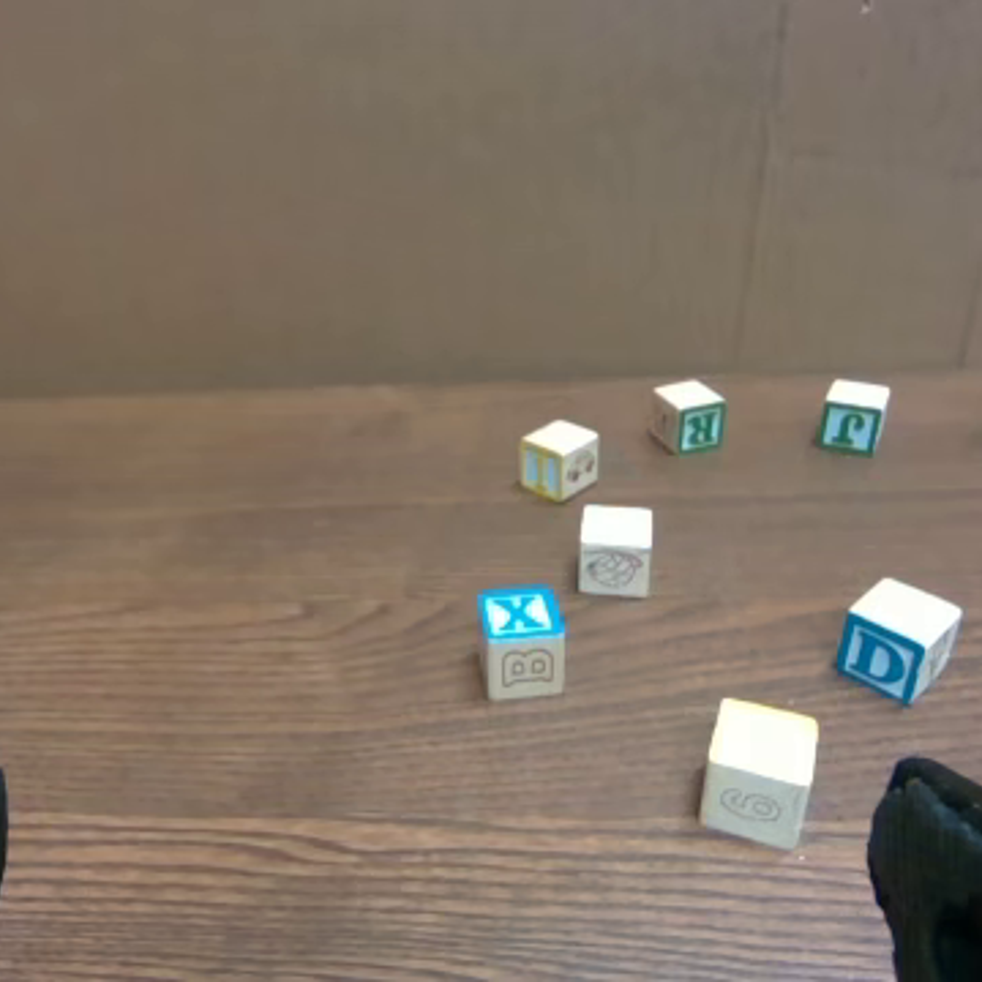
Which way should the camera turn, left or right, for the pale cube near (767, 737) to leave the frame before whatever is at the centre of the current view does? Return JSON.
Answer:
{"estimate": "left"}
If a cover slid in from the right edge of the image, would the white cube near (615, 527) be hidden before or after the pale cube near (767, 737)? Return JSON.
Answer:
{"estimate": "after"}
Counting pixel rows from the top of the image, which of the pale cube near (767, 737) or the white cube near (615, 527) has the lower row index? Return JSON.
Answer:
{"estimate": "the white cube"}
